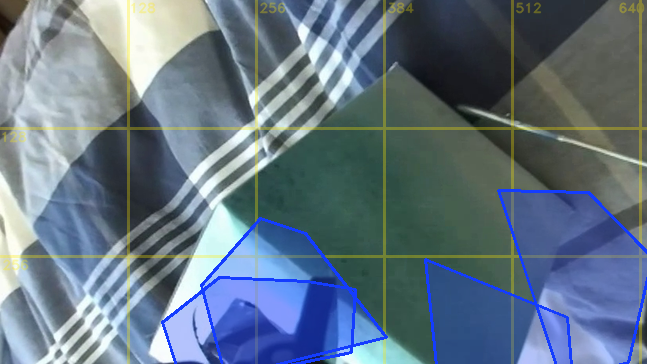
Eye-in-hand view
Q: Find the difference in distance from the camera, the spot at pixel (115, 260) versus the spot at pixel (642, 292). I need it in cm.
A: 16.8 cm.
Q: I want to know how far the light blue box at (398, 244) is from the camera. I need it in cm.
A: 18.7 cm.
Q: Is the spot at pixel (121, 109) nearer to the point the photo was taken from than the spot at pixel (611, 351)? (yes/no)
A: No.
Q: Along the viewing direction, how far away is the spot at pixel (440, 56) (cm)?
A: 26.1 cm.
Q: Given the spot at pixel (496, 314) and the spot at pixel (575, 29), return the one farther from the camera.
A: The spot at pixel (575, 29).
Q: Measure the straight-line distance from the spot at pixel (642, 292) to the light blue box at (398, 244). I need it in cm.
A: 13.8 cm.
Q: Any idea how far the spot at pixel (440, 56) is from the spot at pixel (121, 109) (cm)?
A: 20.4 cm.
